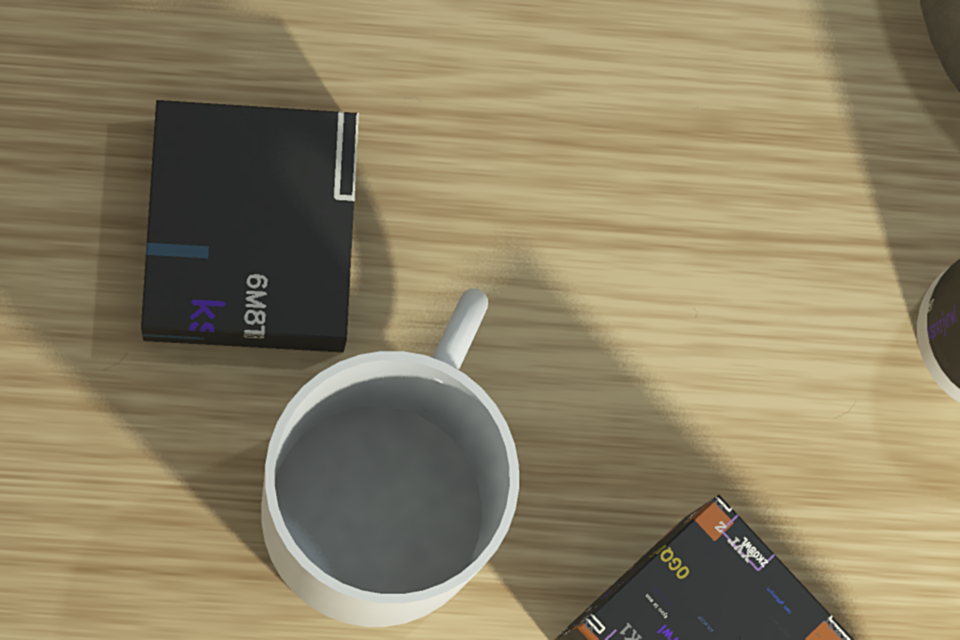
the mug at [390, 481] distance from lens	98.3cm.
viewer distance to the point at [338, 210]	97.5cm.
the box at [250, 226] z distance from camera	97.0cm.
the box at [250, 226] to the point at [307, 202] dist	2.2cm.
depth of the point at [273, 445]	88.0cm.
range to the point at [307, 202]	97.4cm.
